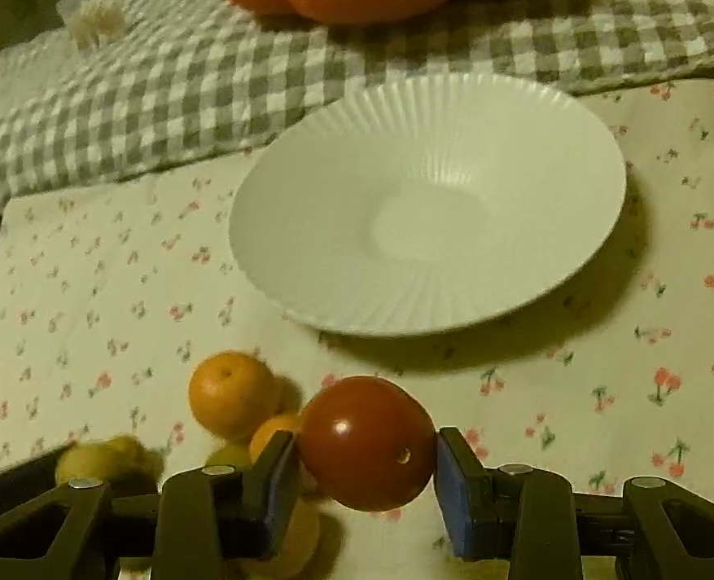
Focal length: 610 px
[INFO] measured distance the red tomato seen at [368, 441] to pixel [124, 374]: 248 mm
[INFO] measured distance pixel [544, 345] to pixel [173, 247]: 261 mm
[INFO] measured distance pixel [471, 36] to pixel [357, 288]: 223 mm
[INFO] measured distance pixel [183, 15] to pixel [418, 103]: 353 mm
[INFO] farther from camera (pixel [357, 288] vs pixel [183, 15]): pixel [183, 15]
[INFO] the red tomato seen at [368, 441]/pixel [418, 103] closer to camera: the red tomato seen at [368, 441]
